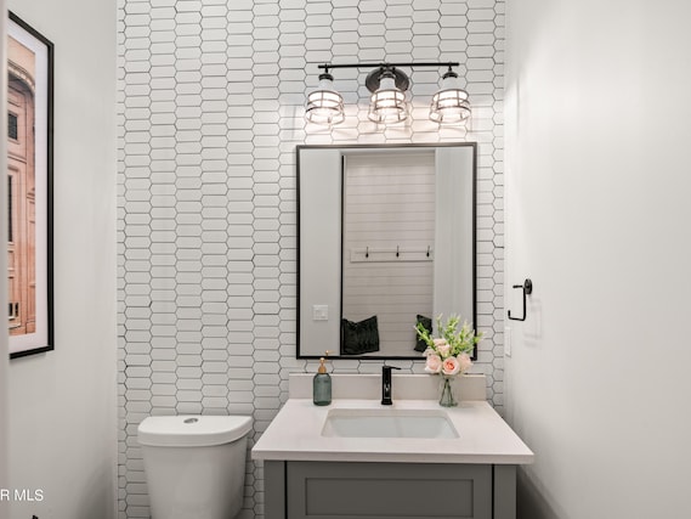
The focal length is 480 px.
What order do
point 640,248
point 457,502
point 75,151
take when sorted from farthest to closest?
point 75,151 → point 457,502 → point 640,248

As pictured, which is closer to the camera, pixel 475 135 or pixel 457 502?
pixel 457 502

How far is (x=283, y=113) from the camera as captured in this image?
2.11 meters

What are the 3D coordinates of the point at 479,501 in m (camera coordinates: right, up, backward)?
(0.40, -0.72, -1.44)

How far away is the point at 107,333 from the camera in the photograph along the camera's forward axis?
206 centimetres

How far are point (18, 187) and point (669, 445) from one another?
71.8 inches

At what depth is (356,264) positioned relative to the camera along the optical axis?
207 cm

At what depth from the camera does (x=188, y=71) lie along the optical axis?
213cm

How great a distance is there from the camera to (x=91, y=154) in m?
1.93

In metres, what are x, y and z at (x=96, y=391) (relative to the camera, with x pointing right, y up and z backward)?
(-1.02, -0.54, -1.98)

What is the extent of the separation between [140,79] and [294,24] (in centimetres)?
72

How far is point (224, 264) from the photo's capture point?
2.11 meters

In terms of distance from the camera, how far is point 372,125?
2.08 meters

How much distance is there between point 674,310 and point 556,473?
0.80 meters

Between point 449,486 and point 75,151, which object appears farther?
point 75,151

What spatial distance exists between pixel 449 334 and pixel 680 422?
1.07 metres

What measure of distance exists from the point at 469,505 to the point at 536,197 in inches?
39.8

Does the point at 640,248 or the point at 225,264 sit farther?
the point at 225,264

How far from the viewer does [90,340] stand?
1931 mm

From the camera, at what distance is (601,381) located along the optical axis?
1.19 m

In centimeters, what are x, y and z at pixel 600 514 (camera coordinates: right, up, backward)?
(63, -63, -119)

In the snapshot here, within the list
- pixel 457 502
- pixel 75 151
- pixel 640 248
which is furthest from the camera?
pixel 75 151

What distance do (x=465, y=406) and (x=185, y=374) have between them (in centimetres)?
120
